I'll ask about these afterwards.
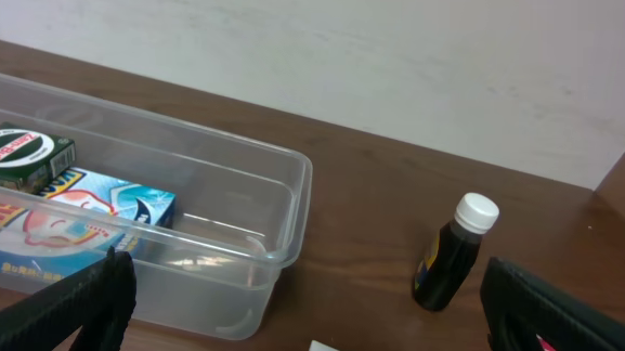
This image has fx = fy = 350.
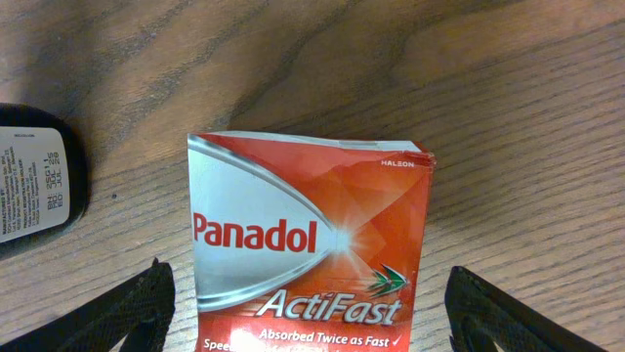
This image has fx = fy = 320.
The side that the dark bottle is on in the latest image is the left.
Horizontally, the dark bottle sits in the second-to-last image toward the right.
